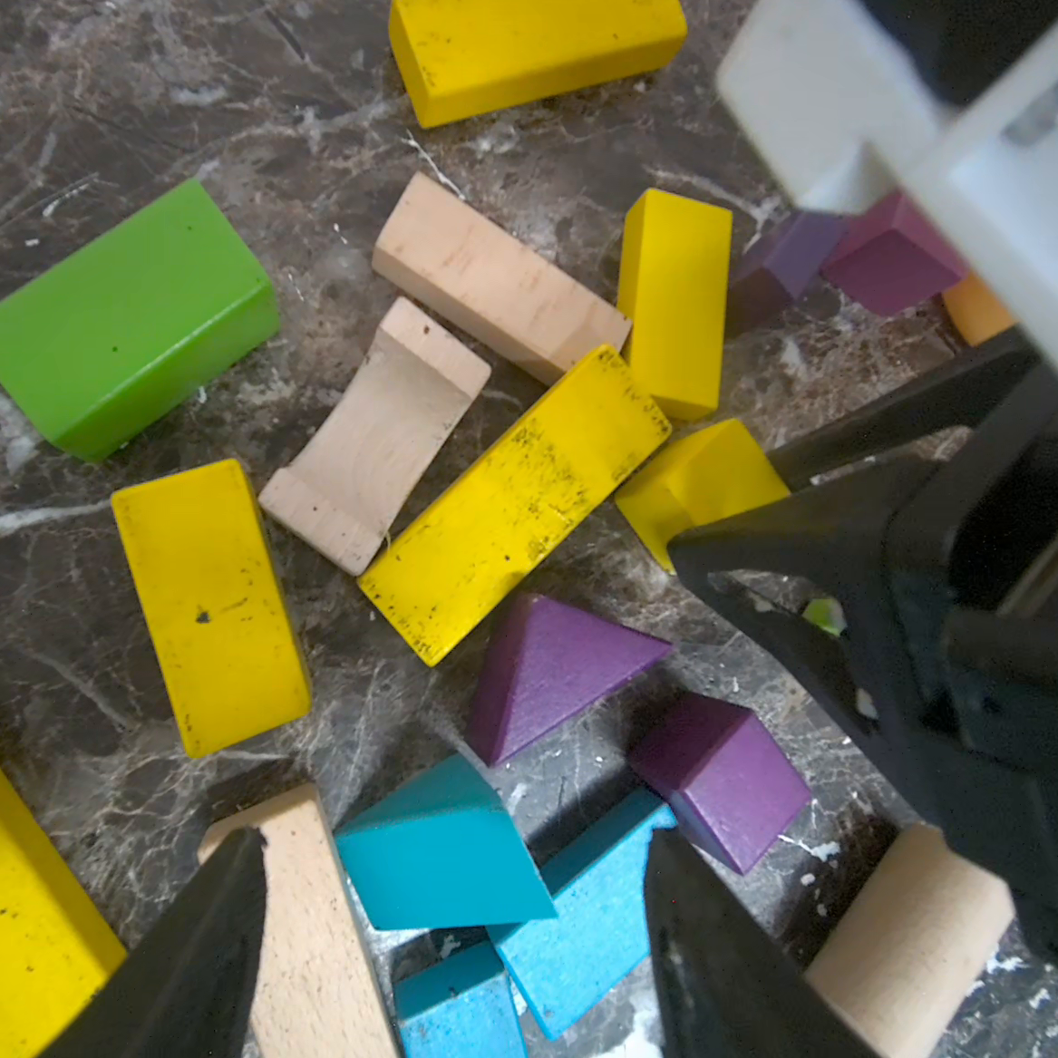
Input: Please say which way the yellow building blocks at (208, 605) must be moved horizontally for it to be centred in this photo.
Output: right
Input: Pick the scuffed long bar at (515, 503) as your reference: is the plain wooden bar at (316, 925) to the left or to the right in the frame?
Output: left
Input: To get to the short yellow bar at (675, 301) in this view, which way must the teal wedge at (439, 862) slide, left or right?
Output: right
